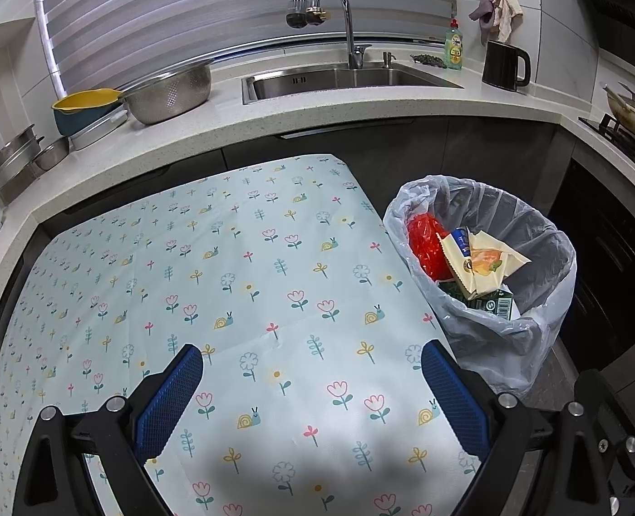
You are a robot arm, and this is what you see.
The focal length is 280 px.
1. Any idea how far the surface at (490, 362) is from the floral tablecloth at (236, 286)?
Roughly 28.4 cm.
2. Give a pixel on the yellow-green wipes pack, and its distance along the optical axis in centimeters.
I can't spot any yellow-green wipes pack.
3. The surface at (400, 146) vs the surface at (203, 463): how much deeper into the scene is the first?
41.1 cm, approximately.
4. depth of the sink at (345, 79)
Close to 83.3 cm.
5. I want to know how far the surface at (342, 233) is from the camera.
Roughly 31.1 cm.
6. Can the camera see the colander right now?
yes
